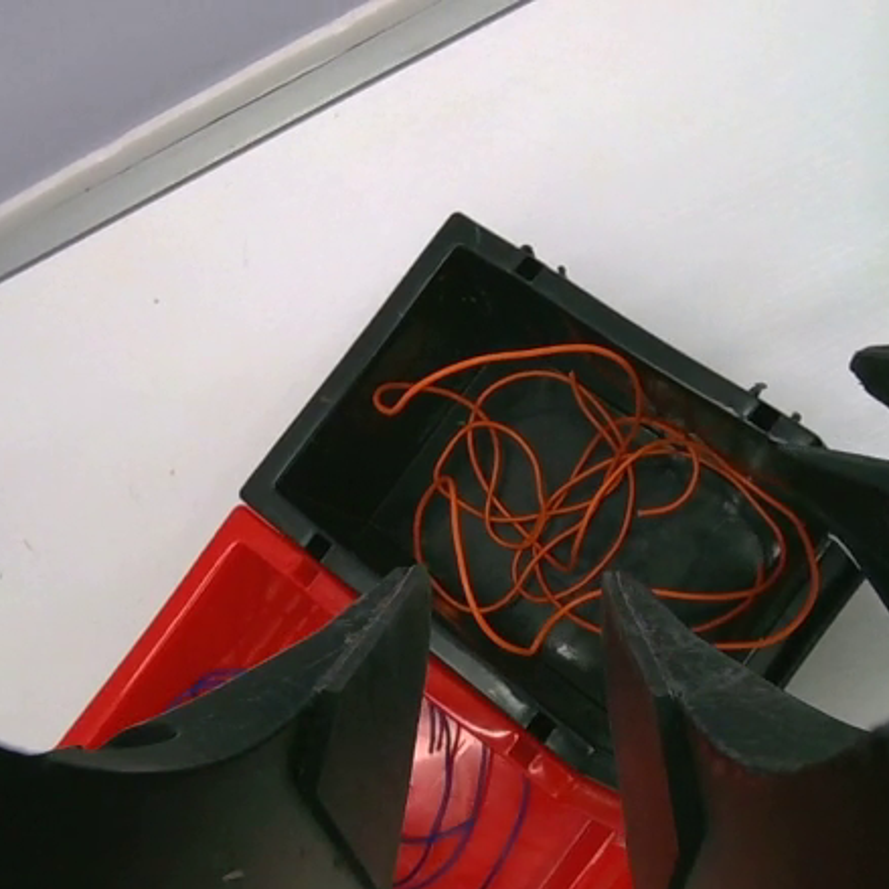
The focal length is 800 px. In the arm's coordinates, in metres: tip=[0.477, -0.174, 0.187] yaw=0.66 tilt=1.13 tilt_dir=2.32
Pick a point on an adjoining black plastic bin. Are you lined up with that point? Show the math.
Adjoining black plastic bin: pixel (343, 480)
Where the gripper would land if it went straight down: (610, 635)
Error right in the image ≈ -0.090 m
Error up in the image ≈ 0.053 m
Image right, in the arm's axes = (cos(yaw), sin(yaw)) = (cos(0.66), sin(0.66)) = (0.790, 0.613)
Image up, in the arm's axes = (-sin(yaw), cos(yaw)) = (-0.613, 0.790)
Move = error right × image right + error up × image up = -0.090 × (0.790, 0.613) + 0.053 × (-0.613, 0.790) = (-0.104, -0.013) m
New position = tip + move = (0.477, -0.174) + (-0.104, -0.013) = (0.373, -0.187) m
Length of the move = √((-0.104)² + (-0.013)²) = 0.105 m
Lined up (within 0.02 m)? 0.105 ≥ 0.02, so no
